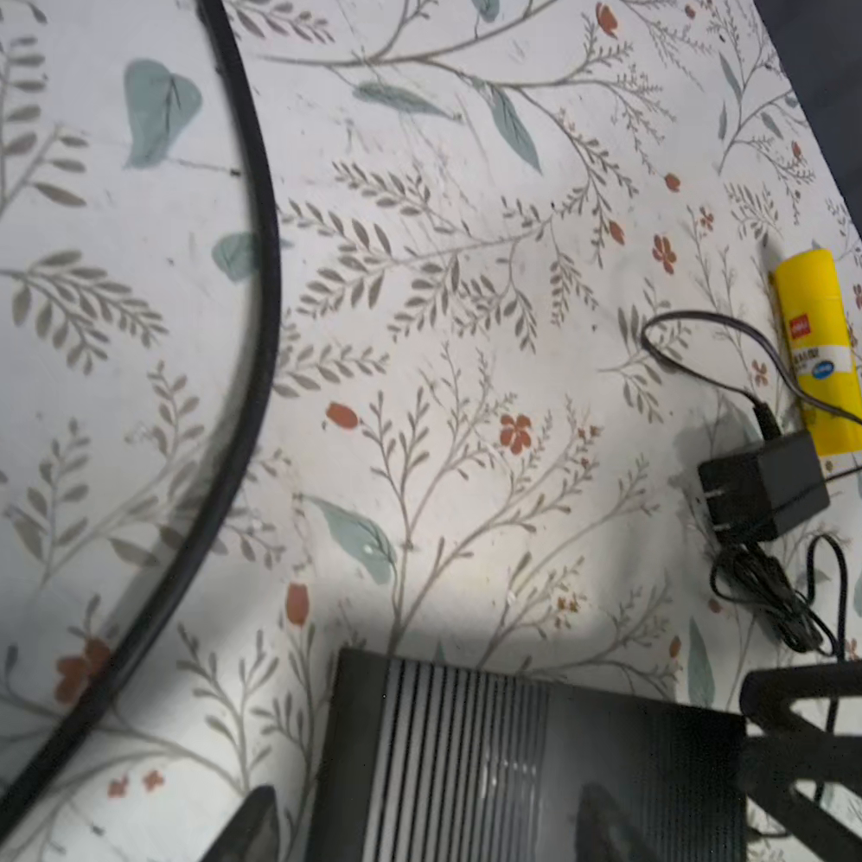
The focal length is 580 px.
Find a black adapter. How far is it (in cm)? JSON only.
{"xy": [763, 484], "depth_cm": 23.0}
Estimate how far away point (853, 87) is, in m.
0.380
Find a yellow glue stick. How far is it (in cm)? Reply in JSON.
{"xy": [808, 283], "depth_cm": 29.2}
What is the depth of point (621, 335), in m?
0.238
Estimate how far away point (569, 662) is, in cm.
19.7
